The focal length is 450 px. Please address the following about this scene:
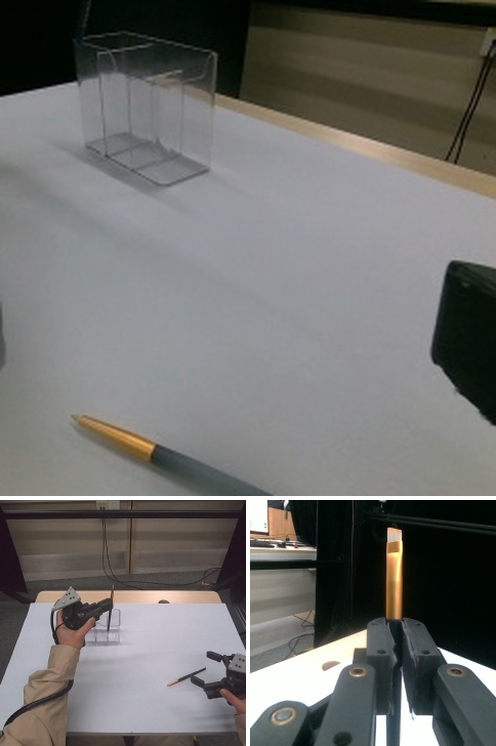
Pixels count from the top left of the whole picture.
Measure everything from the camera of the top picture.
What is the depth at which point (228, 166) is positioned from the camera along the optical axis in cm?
41.5

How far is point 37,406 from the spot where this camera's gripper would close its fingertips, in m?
0.129

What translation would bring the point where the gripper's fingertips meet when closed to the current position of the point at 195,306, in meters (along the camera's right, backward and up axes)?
(-0.021, -0.141, -0.027)

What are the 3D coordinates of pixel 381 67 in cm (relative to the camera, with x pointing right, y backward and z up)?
(41.0, -149.2, 56.9)

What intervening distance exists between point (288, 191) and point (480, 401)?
0.305m

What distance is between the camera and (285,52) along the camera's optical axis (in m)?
1.634

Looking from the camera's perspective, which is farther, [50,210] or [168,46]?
[168,46]

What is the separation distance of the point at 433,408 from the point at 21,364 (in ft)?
0.626

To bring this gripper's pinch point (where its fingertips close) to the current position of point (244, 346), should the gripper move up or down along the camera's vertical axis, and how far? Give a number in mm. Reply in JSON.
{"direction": "down", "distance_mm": 44}

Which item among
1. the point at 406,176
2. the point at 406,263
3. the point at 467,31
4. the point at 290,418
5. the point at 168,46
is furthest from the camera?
the point at 467,31

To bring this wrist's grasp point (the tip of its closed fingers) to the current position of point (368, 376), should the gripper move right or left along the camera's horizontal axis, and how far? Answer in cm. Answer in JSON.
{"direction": "right", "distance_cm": 6.6}

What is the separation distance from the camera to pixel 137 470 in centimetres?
17.0

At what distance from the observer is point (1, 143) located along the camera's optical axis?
0.423 m

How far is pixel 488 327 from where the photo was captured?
0.083 metres

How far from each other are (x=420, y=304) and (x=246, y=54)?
1.637 meters

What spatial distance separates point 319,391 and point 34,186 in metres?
0.279

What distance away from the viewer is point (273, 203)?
14.29 inches

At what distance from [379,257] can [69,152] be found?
29.6 cm

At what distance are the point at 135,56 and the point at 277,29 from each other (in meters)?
1.384

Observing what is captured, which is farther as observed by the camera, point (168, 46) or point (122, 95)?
point (168, 46)

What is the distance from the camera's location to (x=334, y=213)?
0.358 metres

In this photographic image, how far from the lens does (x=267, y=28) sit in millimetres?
1629

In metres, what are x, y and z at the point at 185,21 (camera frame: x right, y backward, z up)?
(-0.155, -1.084, 0.554)

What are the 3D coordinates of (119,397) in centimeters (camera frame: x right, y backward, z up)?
(-5.8, -19.7, -6.8)

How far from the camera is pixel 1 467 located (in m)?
0.162

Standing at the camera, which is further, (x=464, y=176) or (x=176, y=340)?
(x=464, y=176)

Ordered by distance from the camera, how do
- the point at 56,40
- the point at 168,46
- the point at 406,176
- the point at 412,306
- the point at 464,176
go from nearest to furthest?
1. the point at 412,306
2. the point at 168,46
3. the point at 406,176
4. the point at 464,176
5. the point at 56,40
